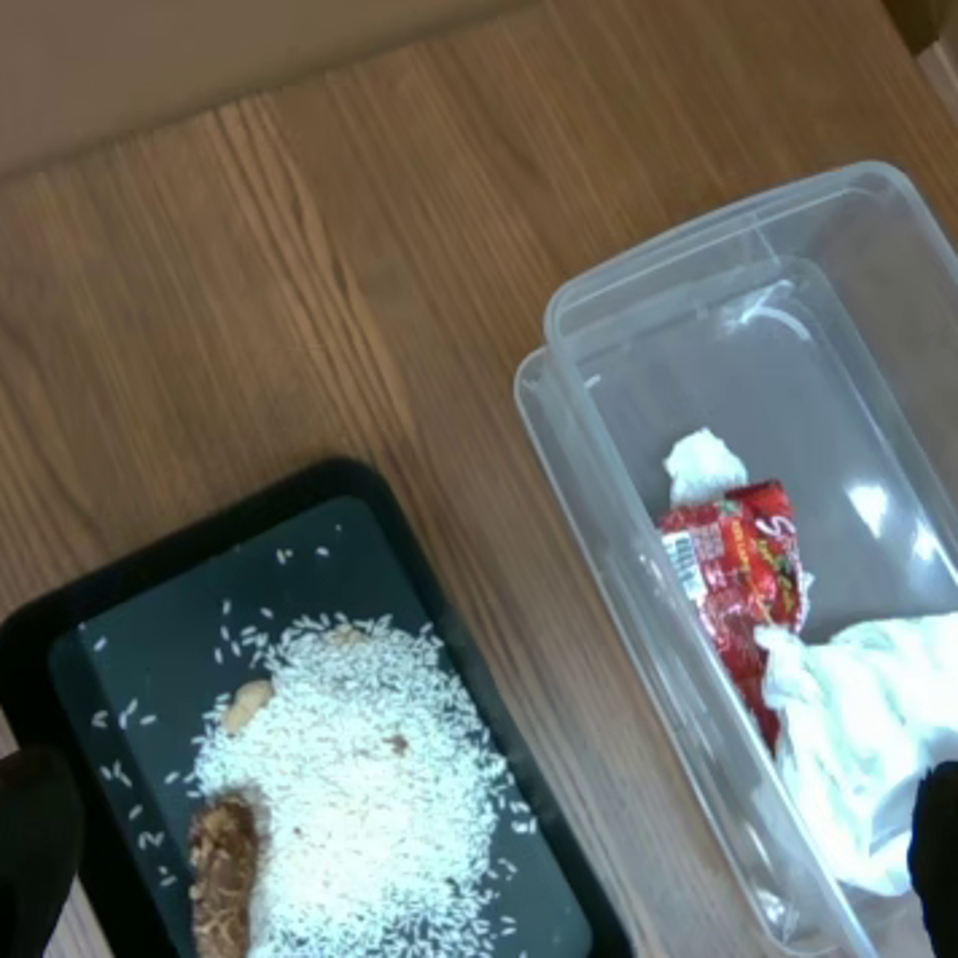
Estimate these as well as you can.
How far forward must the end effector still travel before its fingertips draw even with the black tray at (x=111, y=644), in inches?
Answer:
10.1 inches
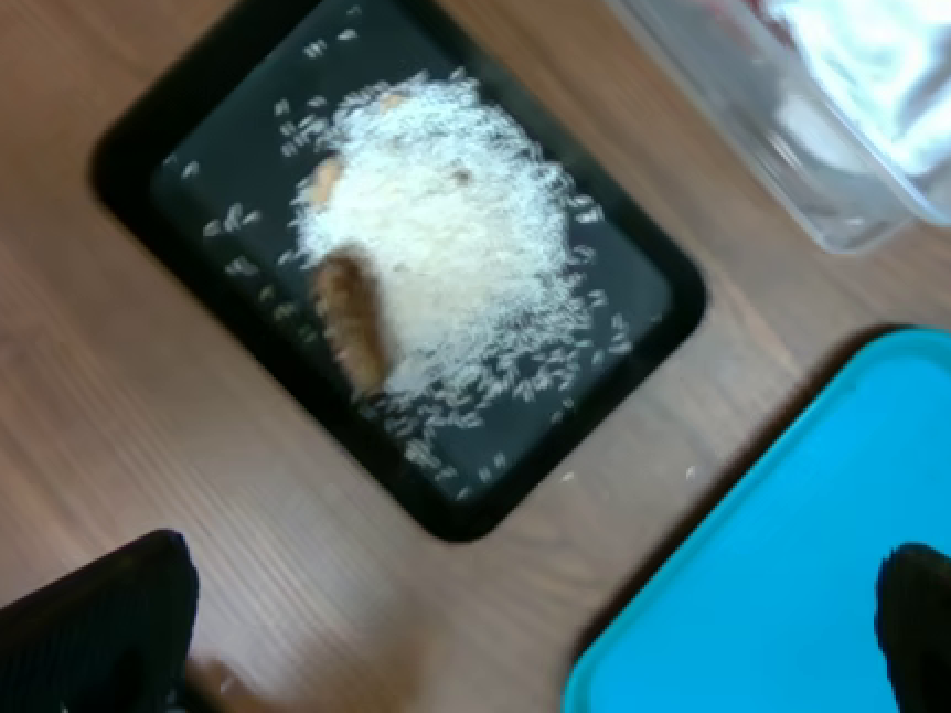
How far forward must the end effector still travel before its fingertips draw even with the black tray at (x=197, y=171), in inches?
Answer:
11.9 inches
